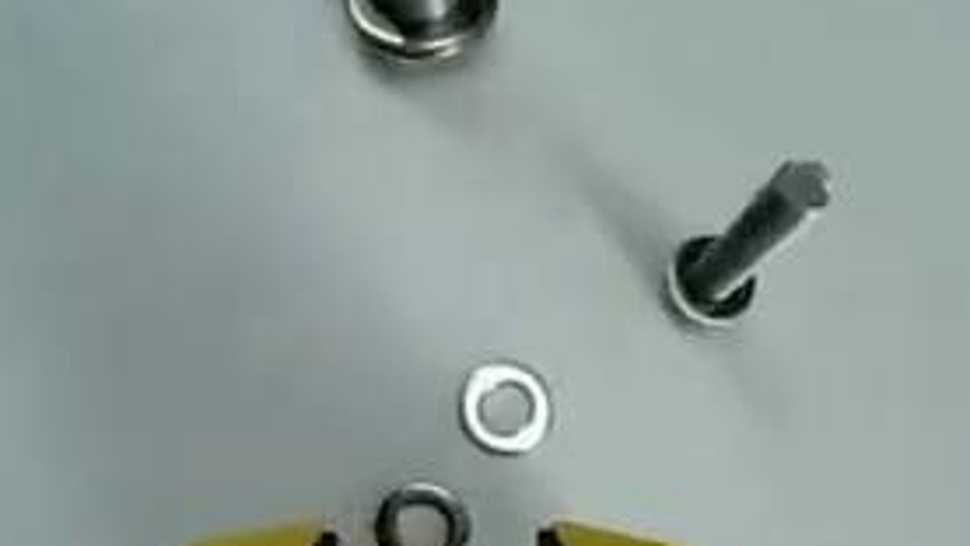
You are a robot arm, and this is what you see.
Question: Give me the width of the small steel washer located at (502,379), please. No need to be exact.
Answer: I'd estimate 2 cm.

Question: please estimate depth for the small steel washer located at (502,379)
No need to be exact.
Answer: 15 cm, roughly.

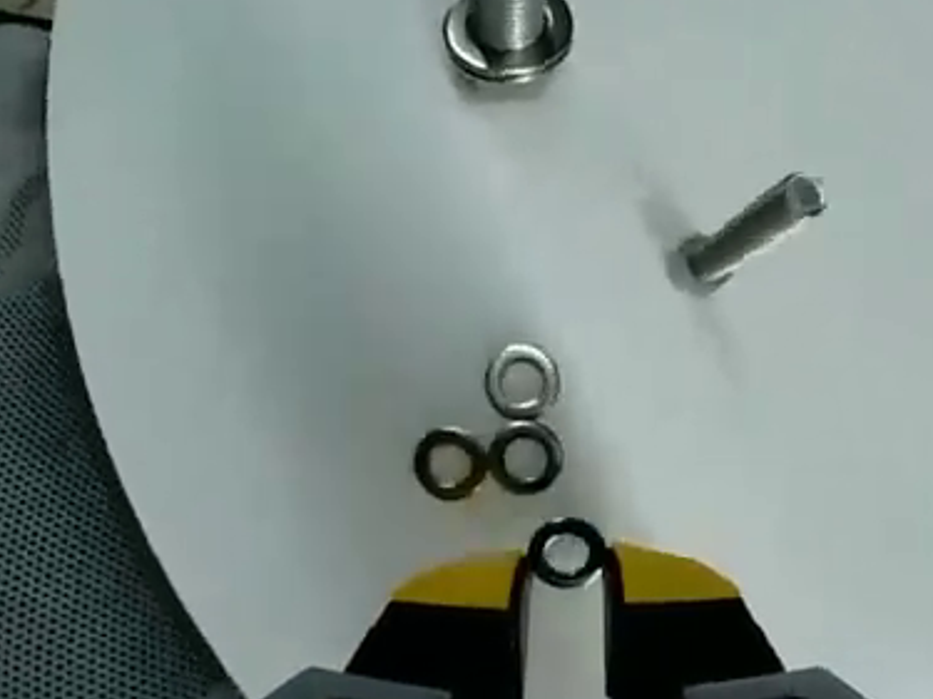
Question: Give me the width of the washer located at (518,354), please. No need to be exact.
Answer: I'd estimate 2 cm.

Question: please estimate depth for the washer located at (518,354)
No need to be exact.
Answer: 14 cm, roughly.

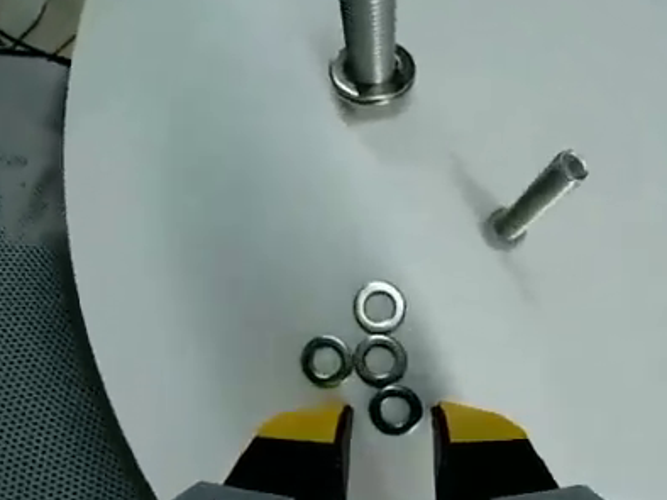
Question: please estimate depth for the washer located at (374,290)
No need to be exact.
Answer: 13 cm, roughly.

